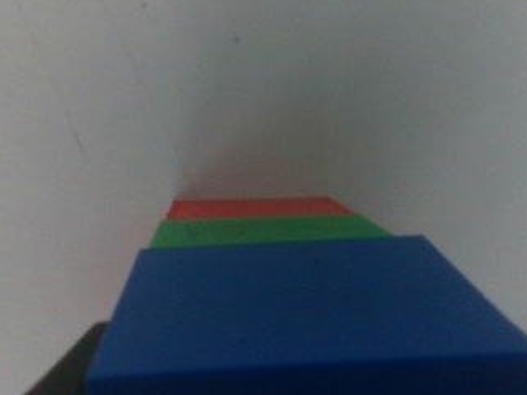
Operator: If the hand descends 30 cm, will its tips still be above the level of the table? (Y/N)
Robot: N
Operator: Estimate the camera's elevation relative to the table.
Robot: The lens's height over the table is 23.2 cm.
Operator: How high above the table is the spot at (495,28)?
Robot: Relative to the table, the height of the spot at (495,28) is 0.0 cm.
